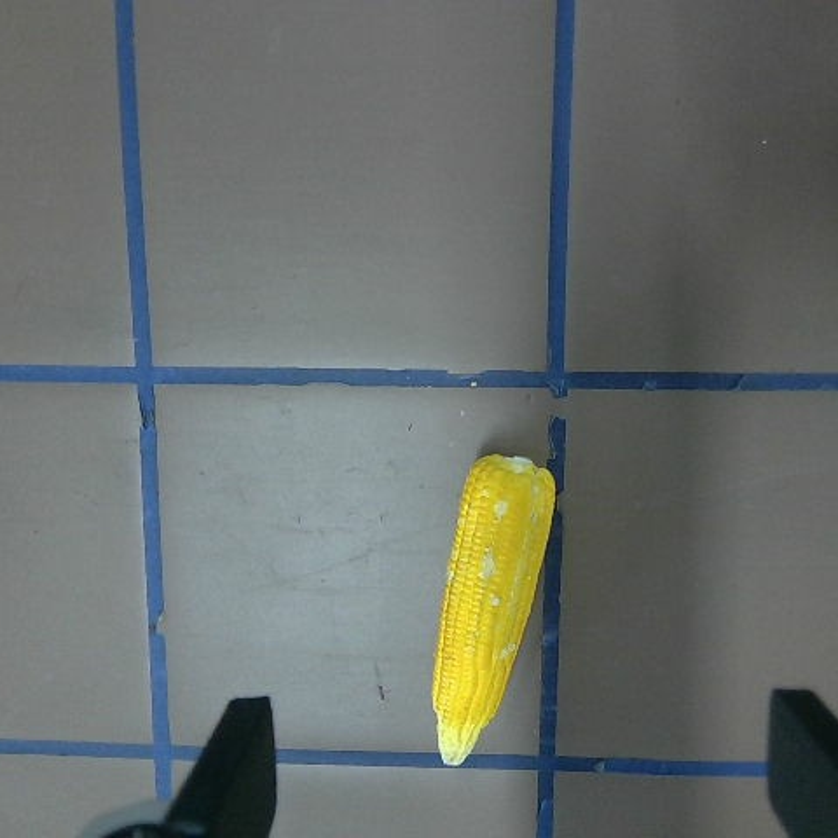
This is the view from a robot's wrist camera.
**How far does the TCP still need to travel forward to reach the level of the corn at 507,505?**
Around 27.3 cm

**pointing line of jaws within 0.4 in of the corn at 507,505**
No

